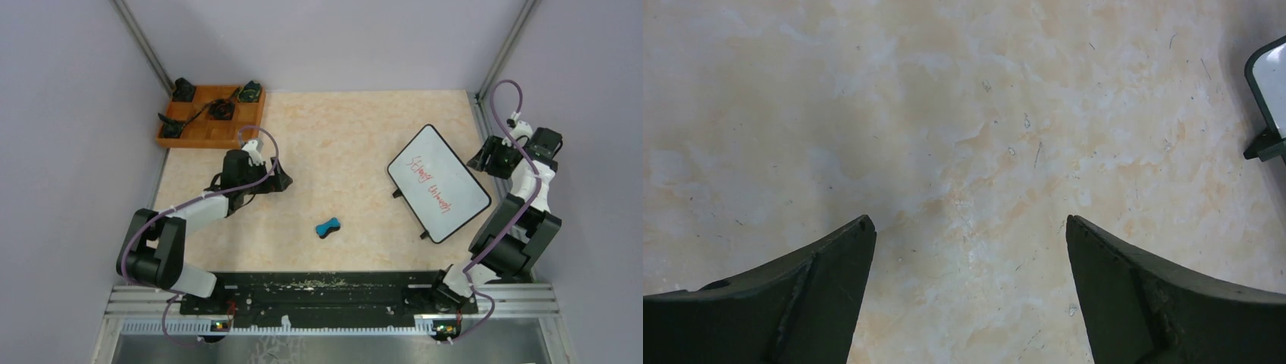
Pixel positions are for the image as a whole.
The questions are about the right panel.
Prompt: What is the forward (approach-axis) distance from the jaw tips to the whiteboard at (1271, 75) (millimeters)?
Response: 203 mm.

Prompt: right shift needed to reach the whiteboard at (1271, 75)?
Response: Yes.

